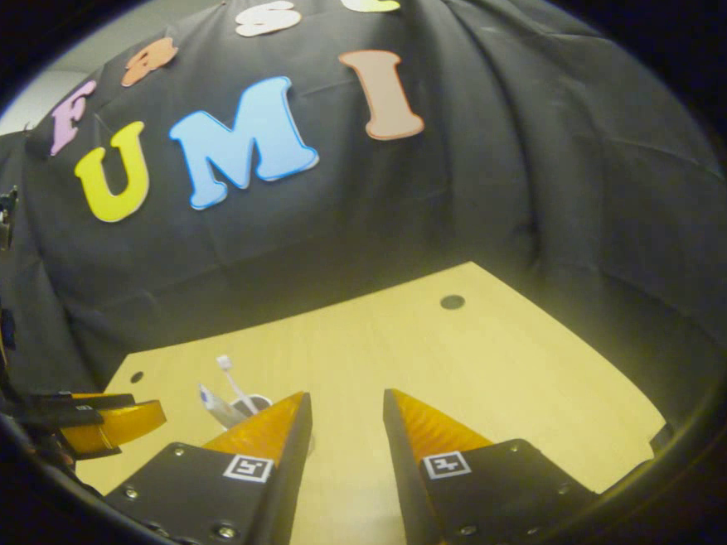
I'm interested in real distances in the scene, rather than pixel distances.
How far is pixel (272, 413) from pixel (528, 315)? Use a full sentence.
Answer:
From pixel (272, 413) to pixel (528, 315) it is 48.9cm.
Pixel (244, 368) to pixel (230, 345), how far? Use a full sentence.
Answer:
Measured in 3D, the distance from pixel (244, 368) to pixel (230, 345) is 11.8cm.
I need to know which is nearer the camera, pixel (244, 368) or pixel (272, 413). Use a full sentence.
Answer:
Looking at pixel (244, 368) and pixel (272, 413), what sits nearer the lens is pixel (272, 413).
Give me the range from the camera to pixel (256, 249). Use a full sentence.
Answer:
Pixel (256, 249) lies at roughly 60.7cm from the camera.
